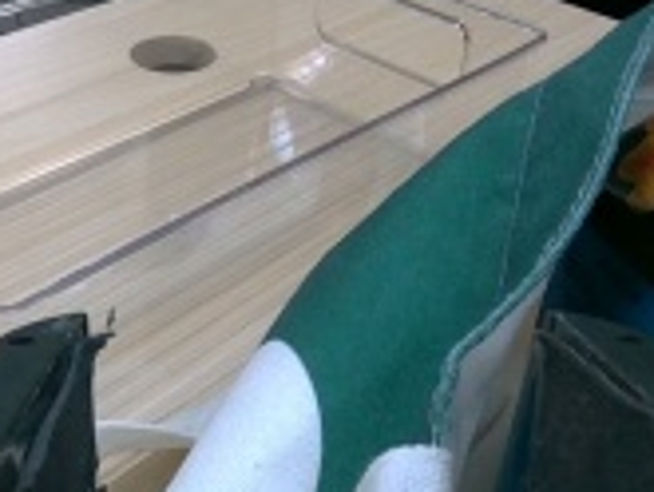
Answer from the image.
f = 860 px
Depth estimate for the point at (648, 474), please.
7.7 cm

Tell me the distance from the camera to the point at (299, 136).
43.2 cm

How far from the camera would you say the point at (5, 168) is?
38.4 cm

I need to know which of the point at (330, 228) and the point at (287, 367) is farther from the camera.
the point at (330, 228)

Relative to the camera, is the point at (140, 478) nearer than the point at (580, 339)? Answer yes or no.
no

Let me check the distance from the point at (299, 136) to the point at (5, 168).
14.1 cm

Now find how far the point at (140, 478) is from the point at (648, 474).
20.0 cm

